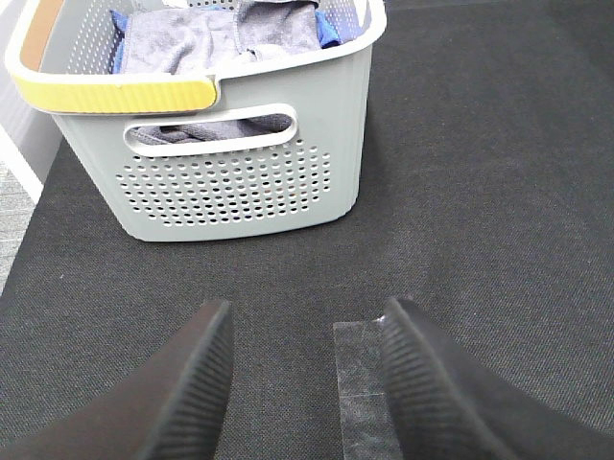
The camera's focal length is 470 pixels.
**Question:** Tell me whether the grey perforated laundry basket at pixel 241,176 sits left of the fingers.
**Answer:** Yes

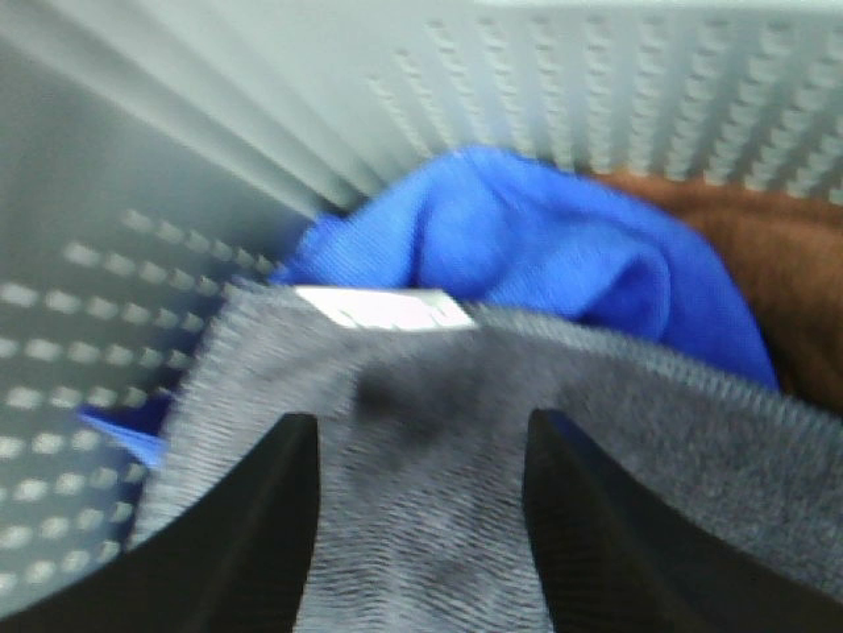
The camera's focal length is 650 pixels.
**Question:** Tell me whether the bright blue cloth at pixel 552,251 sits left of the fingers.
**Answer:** No

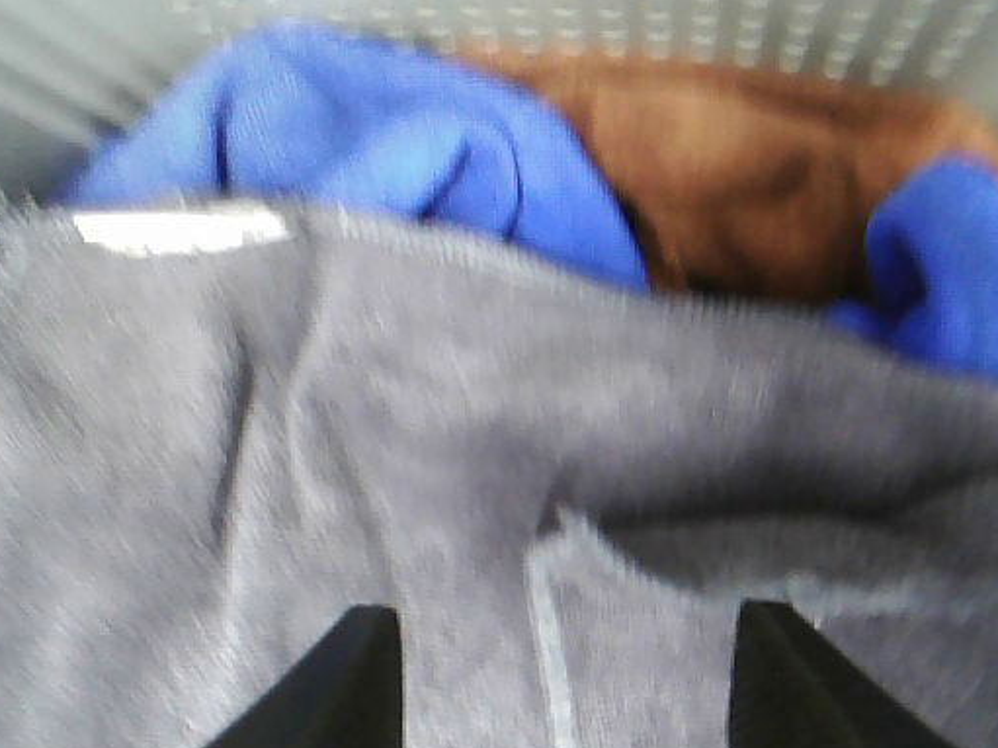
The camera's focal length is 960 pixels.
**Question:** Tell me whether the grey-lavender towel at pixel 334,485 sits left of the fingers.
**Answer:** Yes

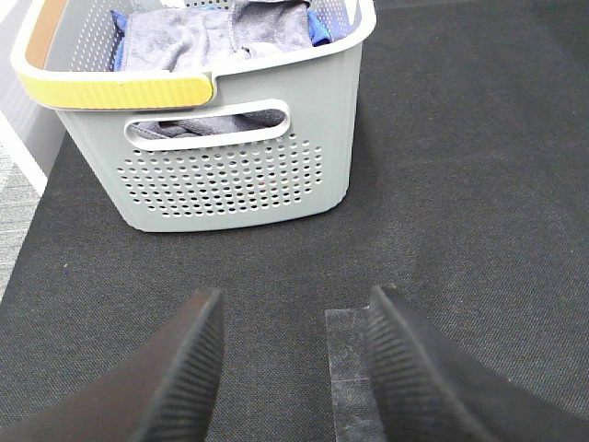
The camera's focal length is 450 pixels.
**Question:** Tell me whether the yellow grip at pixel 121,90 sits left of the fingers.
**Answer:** Yes

